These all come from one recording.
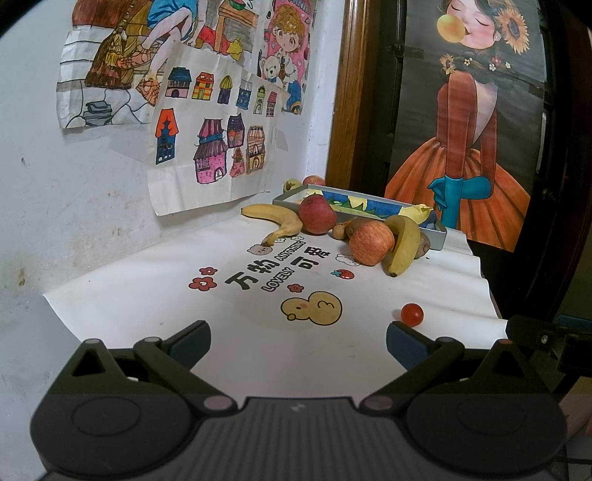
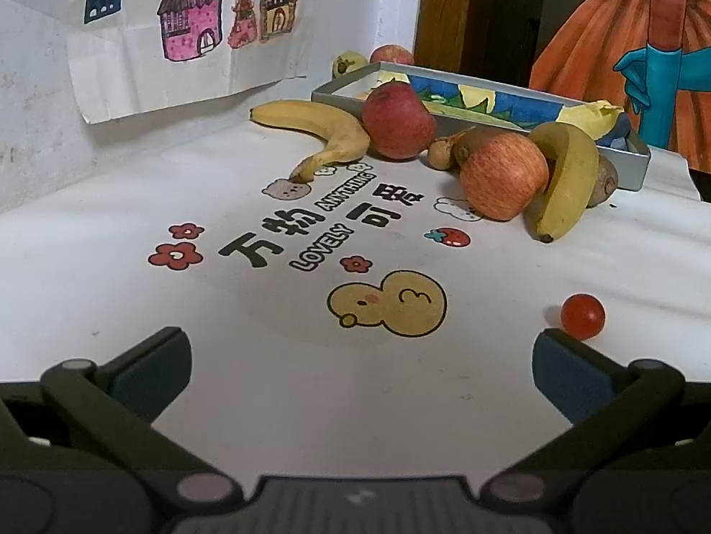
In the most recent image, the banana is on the right.
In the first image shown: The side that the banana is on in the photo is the right.
